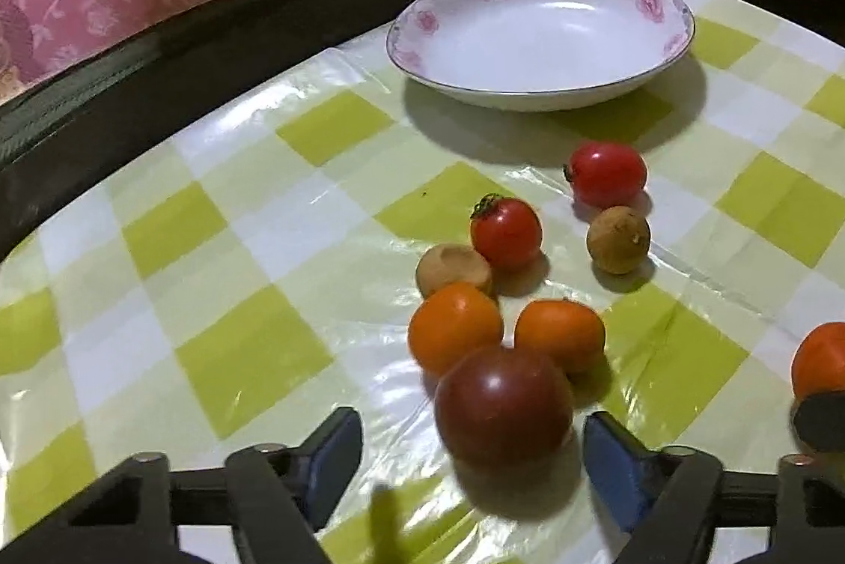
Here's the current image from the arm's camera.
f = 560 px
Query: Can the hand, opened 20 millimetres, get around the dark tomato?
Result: No
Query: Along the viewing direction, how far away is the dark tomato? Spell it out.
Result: One hundred fifty-three millimetres
